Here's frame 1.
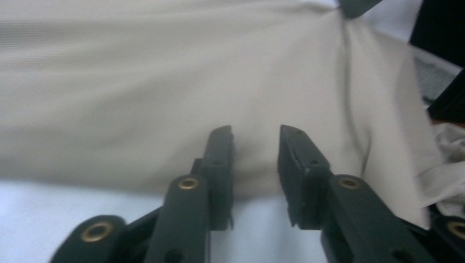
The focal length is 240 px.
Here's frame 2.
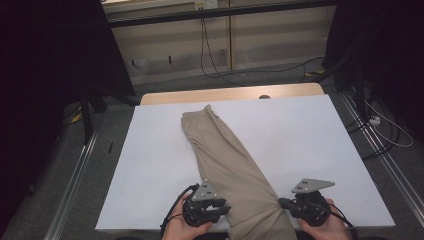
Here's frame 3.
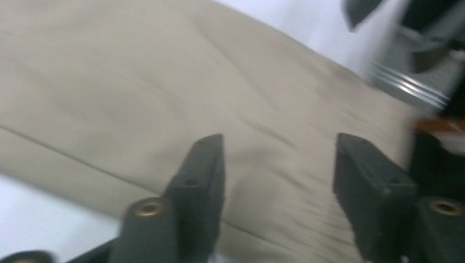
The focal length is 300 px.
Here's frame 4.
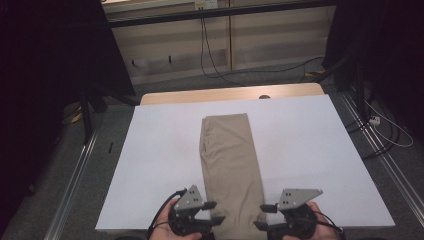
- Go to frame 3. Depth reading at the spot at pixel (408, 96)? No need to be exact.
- 1131 mm
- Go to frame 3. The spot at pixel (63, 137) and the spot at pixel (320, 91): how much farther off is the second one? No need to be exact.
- 44 mm
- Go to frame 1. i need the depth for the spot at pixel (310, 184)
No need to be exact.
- 73 mm
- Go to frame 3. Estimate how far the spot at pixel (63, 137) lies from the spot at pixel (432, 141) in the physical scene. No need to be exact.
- 324 mm
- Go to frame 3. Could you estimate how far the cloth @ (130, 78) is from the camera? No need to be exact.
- 204 mm
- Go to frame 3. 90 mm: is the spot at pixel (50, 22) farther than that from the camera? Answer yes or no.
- Yes
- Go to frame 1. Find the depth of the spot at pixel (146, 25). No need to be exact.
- 153 mm
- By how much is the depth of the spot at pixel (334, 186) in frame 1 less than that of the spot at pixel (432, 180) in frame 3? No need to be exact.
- 178 mm
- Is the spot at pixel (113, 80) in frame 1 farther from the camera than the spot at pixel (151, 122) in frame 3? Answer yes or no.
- No
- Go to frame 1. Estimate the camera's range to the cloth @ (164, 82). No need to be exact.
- 129 mm
